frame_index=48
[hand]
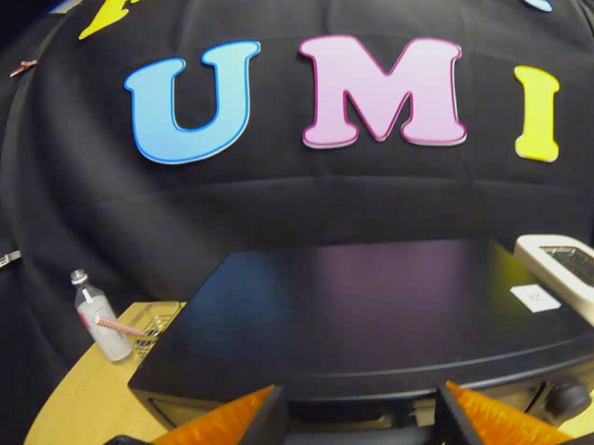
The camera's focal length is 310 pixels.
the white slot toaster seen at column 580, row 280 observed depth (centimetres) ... 23.1
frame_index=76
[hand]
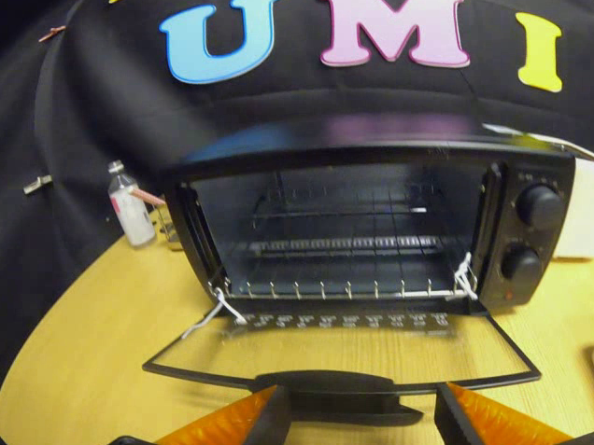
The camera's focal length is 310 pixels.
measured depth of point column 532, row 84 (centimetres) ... 56.1
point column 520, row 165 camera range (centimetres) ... 17.6
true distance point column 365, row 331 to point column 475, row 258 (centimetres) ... 13.1
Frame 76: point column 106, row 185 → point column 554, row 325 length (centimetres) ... 102.9
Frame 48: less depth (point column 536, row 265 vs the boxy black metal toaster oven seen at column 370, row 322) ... boxy black metal toaster oven seen at column 370, row 322
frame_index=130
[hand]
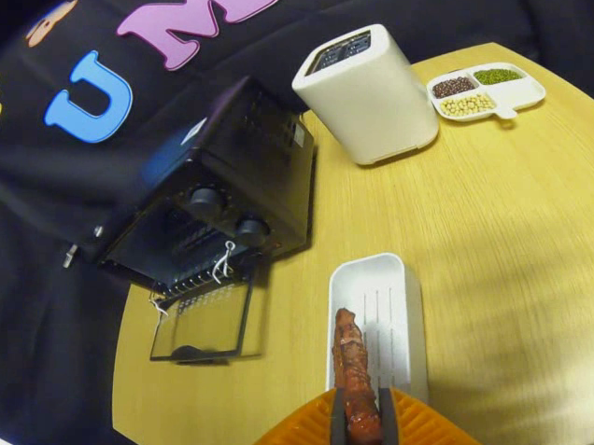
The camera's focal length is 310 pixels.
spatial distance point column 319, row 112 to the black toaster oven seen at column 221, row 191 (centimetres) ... 14.8
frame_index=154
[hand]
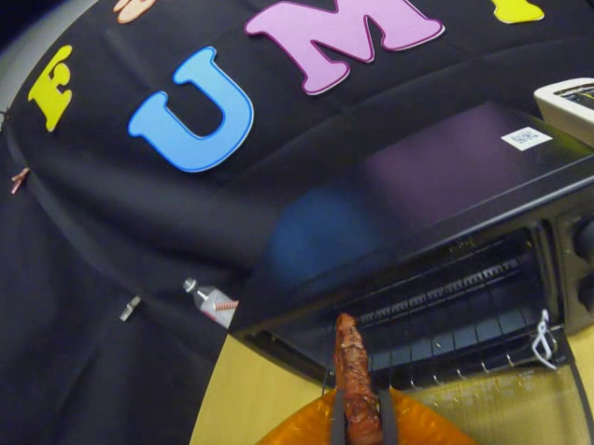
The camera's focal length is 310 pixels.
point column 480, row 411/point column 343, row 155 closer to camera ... point column 480, row 411
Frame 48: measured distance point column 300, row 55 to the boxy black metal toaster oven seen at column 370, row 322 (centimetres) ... 62.3
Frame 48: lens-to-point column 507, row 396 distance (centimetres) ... 11.5
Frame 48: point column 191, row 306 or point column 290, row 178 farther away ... point column 290, row 178
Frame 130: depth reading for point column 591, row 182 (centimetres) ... 18.4
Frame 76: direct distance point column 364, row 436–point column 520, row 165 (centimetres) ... 25.9
